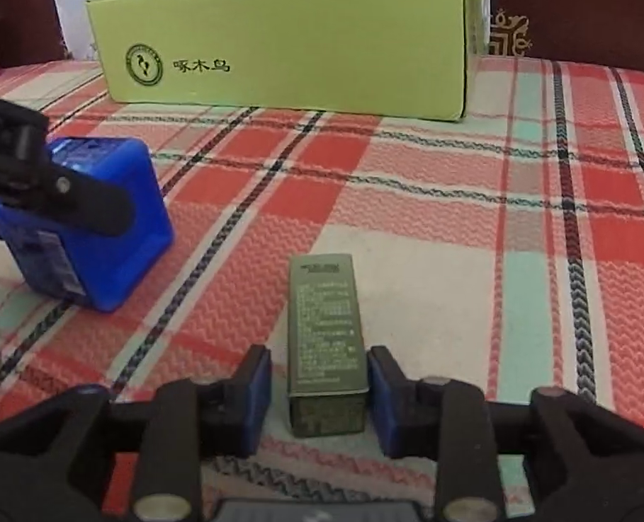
<question>what is distance of the surface at (530, 219) to the camera
[a] 23 centimeters [b] 12 centimeters</question>
<answer>[a] 23 centimeters</answer>
<question>Has the surface at (625, 35) got more than 60 centimeters of space between it and the camera?
[a] Yes [b] No</question>
<answer>[b] No</answer>
<question>In terms of depth, which comes first from the camera: the surface at (616, 179) or the surface at (241, 49)?
[a] the surface at (616, 179) [b] the surface at (241, 49)</question>
<answer>[a] the surface at (616, 179)</answer>
<question>does the surface at (482, 278) exceed 30 centimeters in distance from the camera
[a] Yes [b] No</question>
<answer>[b] No</answer>
<question>Find the depth of the surface at (161, 59).
[a] 84 centimeters [b] 35 centimeters [c] 131 centimeters [d] 54 centimeters</question>
<answer>[b] 35 centimeters</answer>
<question>How far back from the lens is the surface at (365, 129)?
[a] 93 centimeters [b] 44 centimeters [c] 64 centimeters [d] 31 centimeters</question>
<answer>[d] 31 centimeters</answer>
<question>dist the surface at (161, 59) to the surface at (241, 49)?
[a] 13 centimeters [b] 4 centimeters [c] 25 centimeters [d] 7 centimeters</question>
<answer>[d] 7 centimeters</answer>
